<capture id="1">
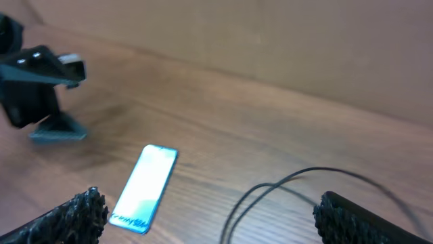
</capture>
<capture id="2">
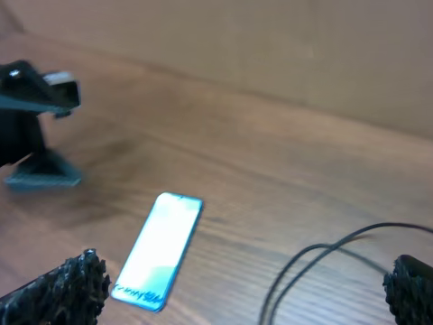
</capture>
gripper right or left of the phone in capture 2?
right
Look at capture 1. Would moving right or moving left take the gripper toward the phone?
left
